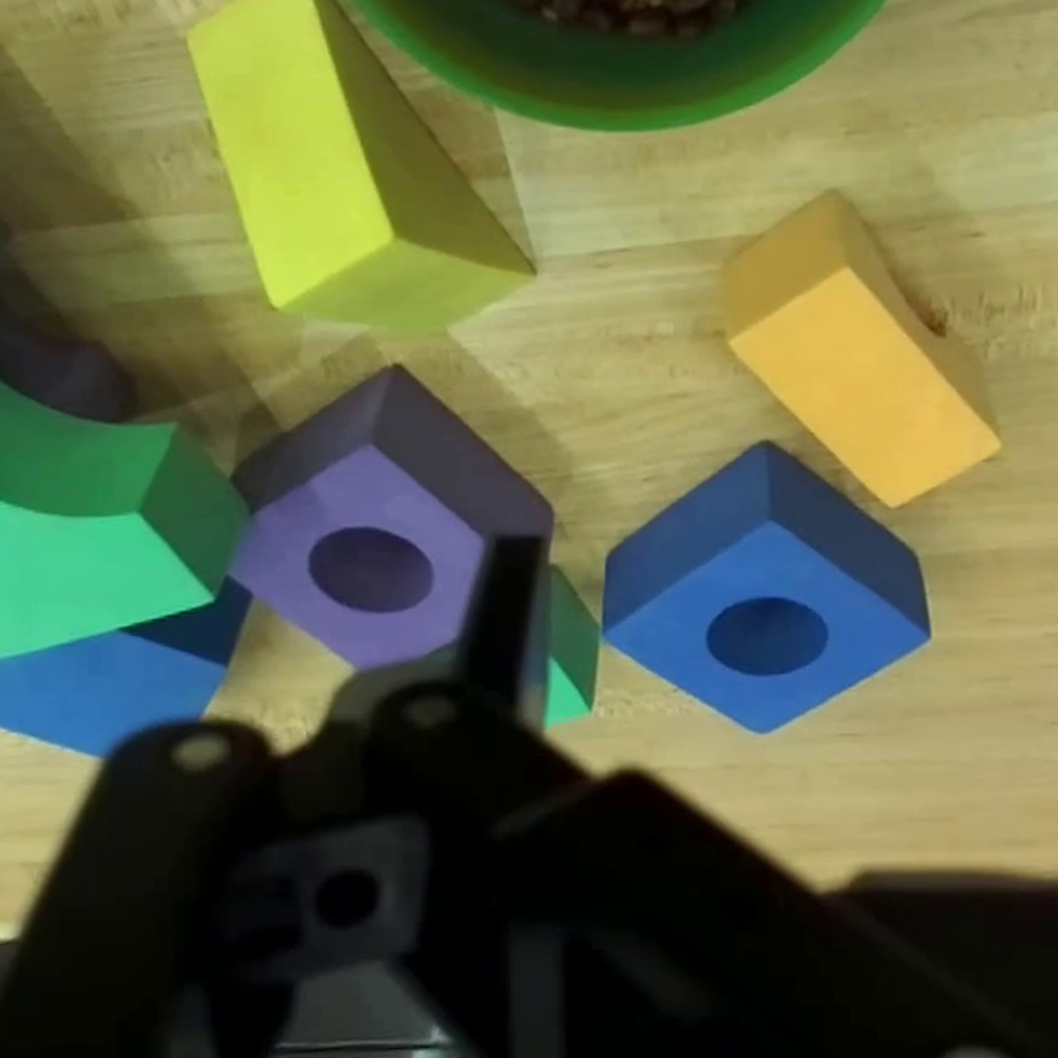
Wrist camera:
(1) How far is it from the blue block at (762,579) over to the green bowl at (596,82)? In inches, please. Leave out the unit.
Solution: 6.5
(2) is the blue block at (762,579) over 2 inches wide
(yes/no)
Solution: yes
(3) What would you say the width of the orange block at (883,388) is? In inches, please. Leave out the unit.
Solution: 1.6
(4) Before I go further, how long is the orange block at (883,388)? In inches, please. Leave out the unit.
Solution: 3.2
